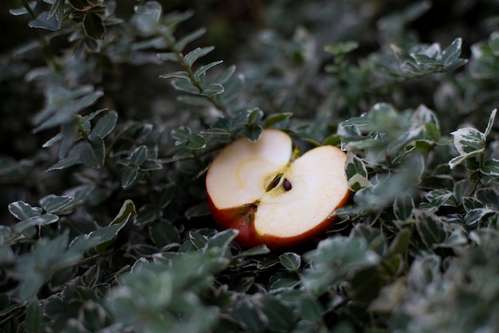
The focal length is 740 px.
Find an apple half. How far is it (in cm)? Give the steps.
Pixel: (276, 190)
Edges: (207, 192), (347, 188)
Span in the image = √((347 - 207)² + (192 - 188)²) = 140 px
True span ≈ 7.2 cm
Depth = focal length × true span / span in the image = 740 × 7.2 / 140 = 38.1 cm
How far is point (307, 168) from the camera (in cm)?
38.6
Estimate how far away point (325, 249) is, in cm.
31.9
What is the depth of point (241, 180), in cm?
39.1
